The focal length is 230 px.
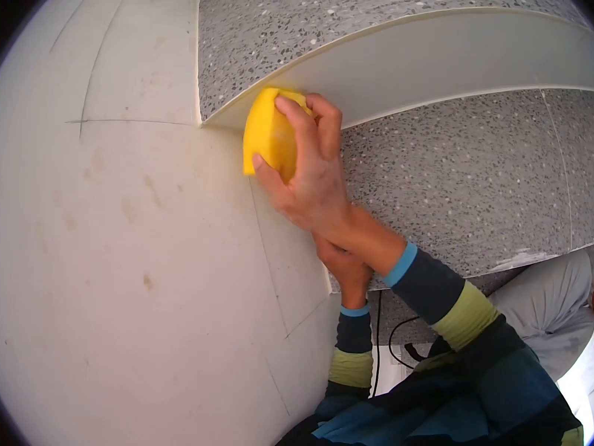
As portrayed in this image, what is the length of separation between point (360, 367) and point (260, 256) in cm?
25.9

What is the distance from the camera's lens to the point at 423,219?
30.3 centimetres

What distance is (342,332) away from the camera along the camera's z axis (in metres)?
0.36

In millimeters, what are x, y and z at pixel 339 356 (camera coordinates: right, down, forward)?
(71, 229, 339)

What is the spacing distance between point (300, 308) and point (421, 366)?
0.987 feet

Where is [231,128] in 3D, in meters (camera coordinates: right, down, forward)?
(-0.080, -0.116, 0.254)

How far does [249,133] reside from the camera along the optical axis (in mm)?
215

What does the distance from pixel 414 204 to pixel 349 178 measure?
112 mm

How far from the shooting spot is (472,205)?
258 mm

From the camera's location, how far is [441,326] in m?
0.21

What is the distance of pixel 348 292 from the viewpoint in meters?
0.33

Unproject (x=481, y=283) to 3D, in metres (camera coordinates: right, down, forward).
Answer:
(0.464, 0.146, 0.419)

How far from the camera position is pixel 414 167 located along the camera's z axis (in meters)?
0.30

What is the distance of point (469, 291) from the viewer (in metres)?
0.20

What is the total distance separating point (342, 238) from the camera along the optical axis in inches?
9.21
